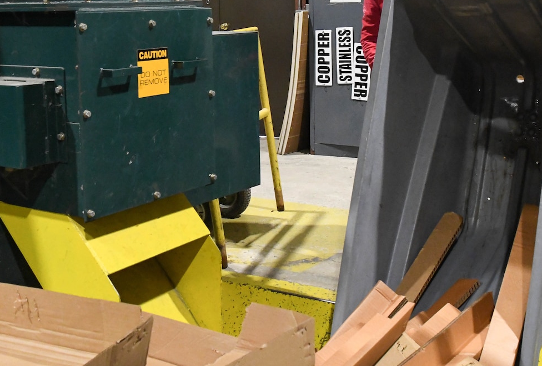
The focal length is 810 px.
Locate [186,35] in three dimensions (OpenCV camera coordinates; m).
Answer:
(-0.24, -0.41, 2.23)

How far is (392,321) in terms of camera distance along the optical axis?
6.83 ft

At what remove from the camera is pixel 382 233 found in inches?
102

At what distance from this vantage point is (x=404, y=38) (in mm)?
2587

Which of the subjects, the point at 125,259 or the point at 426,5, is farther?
the point at 426,5

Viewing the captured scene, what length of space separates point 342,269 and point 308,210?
202 cm

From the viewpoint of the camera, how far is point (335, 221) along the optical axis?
425 cm

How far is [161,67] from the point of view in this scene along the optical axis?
7.07 feet

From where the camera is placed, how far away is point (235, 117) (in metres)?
2.68

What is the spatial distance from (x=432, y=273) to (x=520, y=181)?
482 mm

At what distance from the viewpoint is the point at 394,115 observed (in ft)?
8.50

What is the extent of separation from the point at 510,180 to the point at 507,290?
652 mm

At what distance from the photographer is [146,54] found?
2.10m

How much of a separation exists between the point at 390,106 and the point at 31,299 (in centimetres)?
131

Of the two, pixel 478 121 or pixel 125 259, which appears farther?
pixel 478 121

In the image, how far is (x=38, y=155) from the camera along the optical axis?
6.47 feet

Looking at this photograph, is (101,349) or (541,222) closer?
(101,349)

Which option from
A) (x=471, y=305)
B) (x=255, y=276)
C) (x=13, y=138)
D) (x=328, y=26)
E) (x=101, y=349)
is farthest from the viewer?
(x=328, y=26)

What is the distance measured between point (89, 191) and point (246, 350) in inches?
22.5

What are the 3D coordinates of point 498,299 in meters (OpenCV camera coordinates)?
(0.59, 0.30, 2.23)

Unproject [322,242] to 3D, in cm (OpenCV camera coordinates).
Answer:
(24, 27, 389)

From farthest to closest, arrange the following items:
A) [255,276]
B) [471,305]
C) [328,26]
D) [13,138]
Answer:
[328,26] > [255,276] > [471,305] > [13,138]

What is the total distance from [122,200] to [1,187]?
345 mm
